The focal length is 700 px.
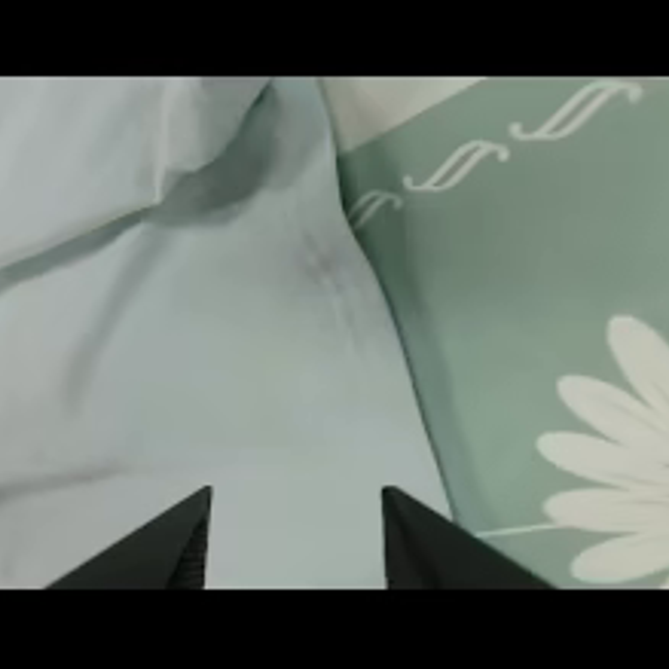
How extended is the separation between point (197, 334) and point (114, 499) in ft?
0.353

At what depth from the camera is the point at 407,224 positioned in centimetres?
22.0

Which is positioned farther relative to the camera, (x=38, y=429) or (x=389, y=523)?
(x=38, y=429)

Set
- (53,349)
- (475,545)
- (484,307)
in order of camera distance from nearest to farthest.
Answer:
(475,545), (484,307), (53,349)

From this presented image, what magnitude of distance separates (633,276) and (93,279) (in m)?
0.215

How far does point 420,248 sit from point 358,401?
59mm

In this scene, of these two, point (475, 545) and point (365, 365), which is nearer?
point (475, 545)

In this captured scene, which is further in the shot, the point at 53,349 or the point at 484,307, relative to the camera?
the point at 53,349

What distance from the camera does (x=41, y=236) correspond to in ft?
1.022

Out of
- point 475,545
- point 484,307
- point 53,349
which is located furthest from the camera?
point 53,349

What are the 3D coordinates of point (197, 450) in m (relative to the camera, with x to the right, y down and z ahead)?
(-0.058, 0.049, 0.293)

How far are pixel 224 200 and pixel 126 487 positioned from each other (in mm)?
150

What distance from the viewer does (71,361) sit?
1.050ft

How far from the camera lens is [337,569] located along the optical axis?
0.881 feet

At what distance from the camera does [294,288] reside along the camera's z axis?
24.8cm

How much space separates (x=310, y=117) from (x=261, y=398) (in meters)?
0.105

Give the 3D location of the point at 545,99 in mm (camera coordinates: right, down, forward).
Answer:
(55, -62, 192)

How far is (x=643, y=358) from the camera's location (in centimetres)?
19.4

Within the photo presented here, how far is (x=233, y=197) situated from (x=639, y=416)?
5.87 inches

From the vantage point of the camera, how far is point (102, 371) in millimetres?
311

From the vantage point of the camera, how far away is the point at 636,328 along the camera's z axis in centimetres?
19.3

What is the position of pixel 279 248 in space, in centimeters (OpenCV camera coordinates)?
(-1.9, -3.0, 24.6)

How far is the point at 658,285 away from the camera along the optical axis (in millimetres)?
188
